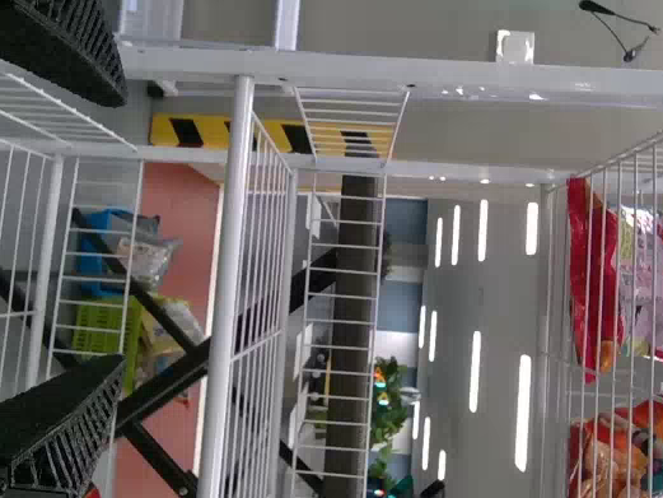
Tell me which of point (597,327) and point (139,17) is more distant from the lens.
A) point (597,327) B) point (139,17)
B
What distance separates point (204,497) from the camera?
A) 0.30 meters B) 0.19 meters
A
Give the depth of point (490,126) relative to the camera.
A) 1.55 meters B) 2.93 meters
A
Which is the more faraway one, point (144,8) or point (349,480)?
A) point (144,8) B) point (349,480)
A
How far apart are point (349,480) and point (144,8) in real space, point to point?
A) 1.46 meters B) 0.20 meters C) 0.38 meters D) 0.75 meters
A
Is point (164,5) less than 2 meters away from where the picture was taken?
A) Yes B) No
A
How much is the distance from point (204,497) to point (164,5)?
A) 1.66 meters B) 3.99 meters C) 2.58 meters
A
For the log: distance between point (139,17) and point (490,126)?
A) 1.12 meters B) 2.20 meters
A
